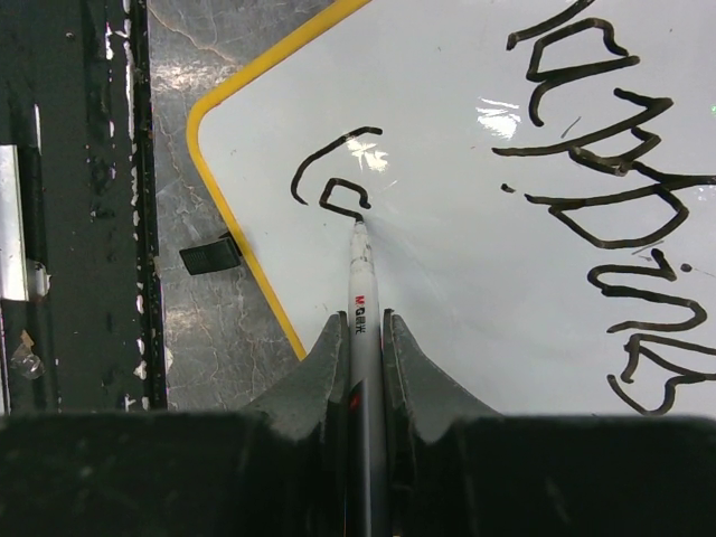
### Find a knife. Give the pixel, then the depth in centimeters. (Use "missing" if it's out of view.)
missing

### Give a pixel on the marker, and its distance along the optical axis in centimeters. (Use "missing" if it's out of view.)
359,281, 16.0 centimetres

